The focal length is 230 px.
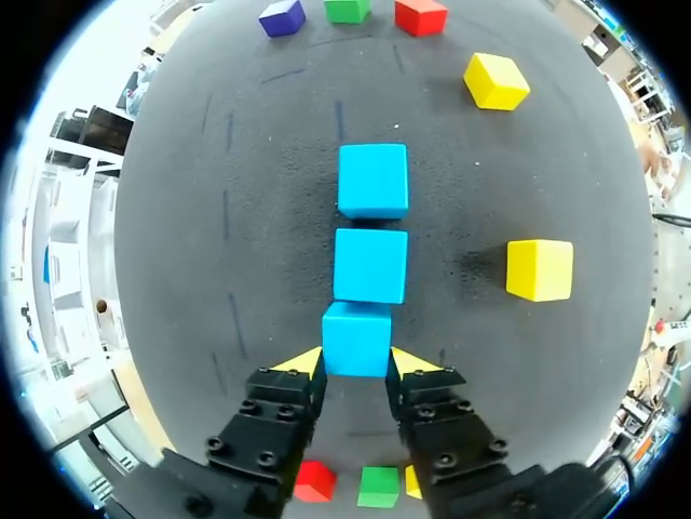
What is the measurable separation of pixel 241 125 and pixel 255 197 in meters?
0.06

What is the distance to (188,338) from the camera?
0.472 feet

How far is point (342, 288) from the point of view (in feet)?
0.31

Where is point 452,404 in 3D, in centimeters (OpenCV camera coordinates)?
(3.5, 5.0, 6.4)

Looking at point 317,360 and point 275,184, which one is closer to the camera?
point 317,360

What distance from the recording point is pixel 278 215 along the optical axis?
128 mm

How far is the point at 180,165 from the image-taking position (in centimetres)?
13.7

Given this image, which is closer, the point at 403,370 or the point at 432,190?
the point at 403,370

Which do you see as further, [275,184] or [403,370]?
[275,184]

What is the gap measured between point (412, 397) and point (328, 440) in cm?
11.5

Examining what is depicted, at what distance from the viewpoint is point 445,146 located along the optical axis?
0.11 m

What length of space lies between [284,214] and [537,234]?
0.516ft

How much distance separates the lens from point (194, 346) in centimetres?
14.3

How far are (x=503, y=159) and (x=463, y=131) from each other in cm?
3.1

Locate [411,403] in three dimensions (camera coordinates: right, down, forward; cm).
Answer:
(2.0, 4.9, 6.8)

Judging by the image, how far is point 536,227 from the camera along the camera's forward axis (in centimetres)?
10.8

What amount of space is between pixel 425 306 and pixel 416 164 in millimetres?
79

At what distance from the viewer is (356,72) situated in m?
0.12

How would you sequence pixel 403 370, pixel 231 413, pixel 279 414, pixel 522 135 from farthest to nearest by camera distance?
pixel 231 413
pixel 522 135
pixel 403 370
pixel 279 414

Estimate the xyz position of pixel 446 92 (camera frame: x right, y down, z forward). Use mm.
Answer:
(60, -114, 110)

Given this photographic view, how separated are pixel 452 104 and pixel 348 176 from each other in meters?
0.10

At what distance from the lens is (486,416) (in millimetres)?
117

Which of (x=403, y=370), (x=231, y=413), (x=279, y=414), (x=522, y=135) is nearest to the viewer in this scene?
(x=279, y=414)
